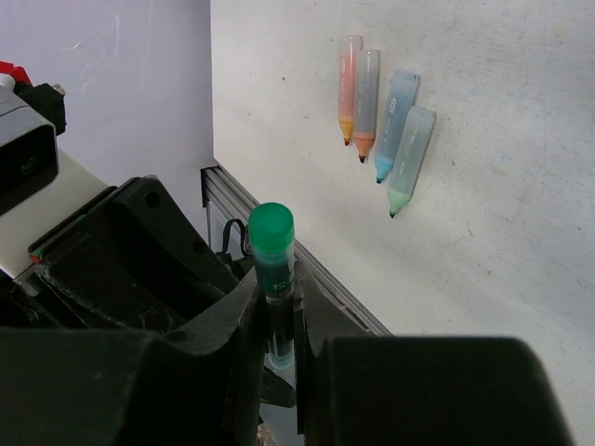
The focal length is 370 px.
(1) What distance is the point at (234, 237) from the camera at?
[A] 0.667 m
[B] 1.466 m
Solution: A
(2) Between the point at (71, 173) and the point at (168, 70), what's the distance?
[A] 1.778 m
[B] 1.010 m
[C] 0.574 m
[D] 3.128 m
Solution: C
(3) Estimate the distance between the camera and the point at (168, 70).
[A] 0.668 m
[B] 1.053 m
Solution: A
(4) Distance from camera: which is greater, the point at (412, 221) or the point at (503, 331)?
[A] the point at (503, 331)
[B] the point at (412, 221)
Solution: B
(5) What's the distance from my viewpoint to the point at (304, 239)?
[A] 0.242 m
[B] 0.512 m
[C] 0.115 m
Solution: B
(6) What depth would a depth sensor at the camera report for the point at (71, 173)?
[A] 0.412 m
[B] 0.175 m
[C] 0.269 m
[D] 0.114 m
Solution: B
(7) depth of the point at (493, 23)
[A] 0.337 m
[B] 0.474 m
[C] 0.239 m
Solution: C
